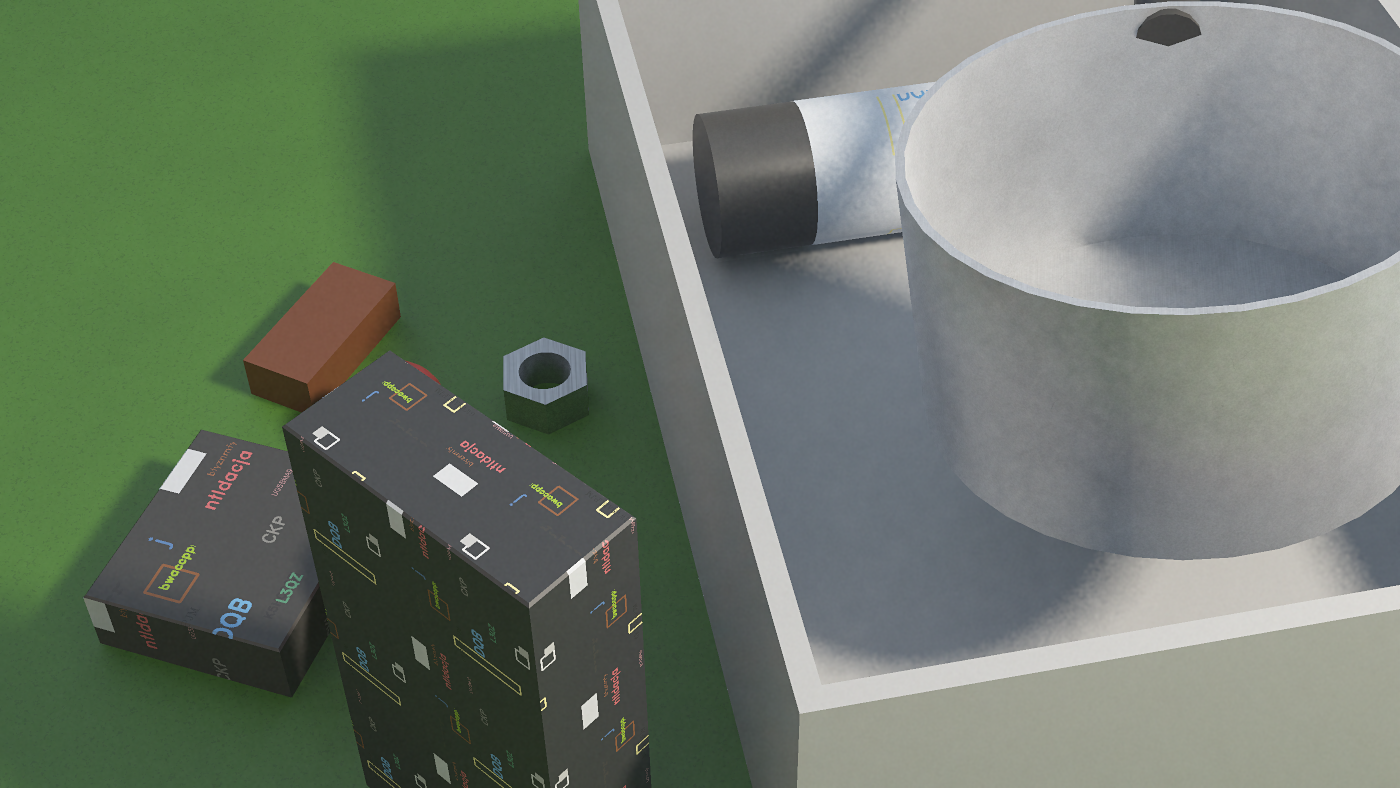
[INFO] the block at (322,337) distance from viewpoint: 792mm.
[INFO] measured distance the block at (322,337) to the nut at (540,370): 87mm.
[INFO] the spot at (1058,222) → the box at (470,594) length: 293mm.
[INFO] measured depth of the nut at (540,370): 794mm.
